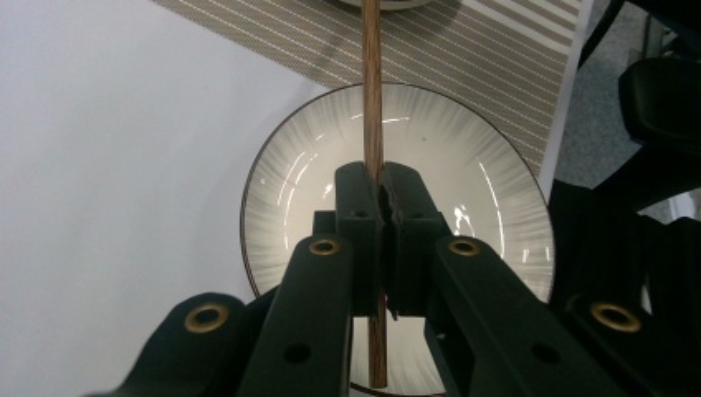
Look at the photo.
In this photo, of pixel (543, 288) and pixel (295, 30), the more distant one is pixel (295, 30).
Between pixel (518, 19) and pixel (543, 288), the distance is 0.255 meters.
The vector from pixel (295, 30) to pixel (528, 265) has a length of 0.239 meters.
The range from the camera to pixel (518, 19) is 0.331 meters.
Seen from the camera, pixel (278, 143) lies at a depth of 0.207 meters.
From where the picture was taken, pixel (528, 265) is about 0.216 meters away.
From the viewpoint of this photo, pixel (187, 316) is 0.060 meters away.
